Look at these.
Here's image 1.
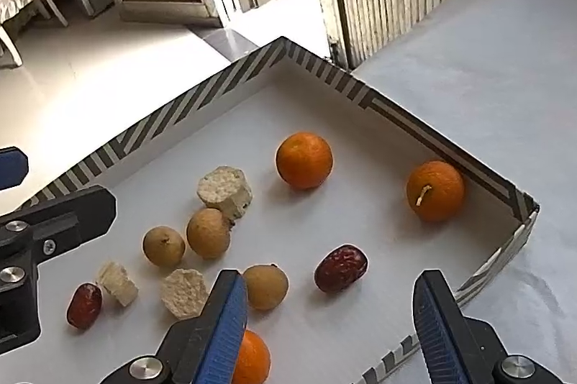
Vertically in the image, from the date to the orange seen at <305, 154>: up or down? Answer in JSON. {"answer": "up"}
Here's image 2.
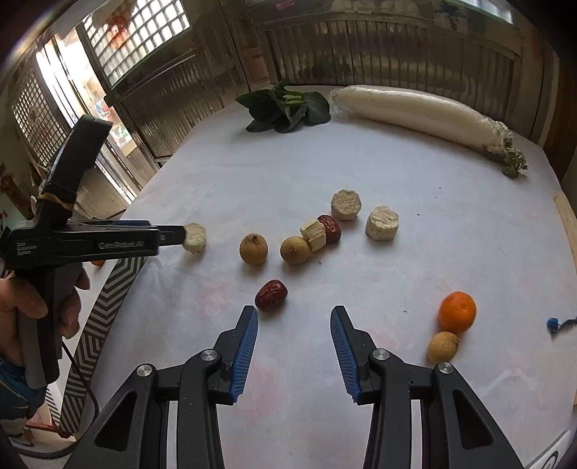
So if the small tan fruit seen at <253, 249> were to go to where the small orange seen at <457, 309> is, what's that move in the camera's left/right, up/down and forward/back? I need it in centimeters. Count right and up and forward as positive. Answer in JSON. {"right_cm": 15.0, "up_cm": -4.3, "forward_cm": -7.0}
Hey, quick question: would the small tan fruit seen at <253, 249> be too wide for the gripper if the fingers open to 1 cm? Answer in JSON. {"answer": true}
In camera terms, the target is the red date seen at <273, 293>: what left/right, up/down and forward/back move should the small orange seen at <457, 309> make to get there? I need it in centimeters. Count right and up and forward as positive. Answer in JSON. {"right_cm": -13.1, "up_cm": 0.9, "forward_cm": 4.9}
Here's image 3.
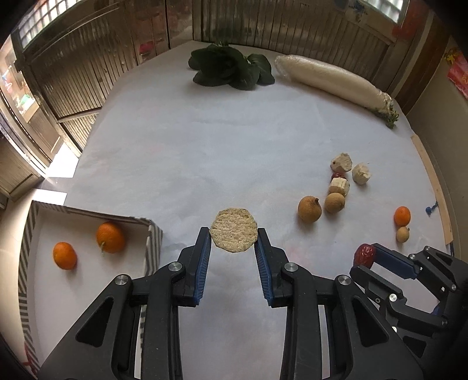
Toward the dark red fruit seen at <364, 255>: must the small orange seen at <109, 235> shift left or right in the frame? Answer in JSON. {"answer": "right"}
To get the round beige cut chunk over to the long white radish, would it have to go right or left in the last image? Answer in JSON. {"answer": "right"}
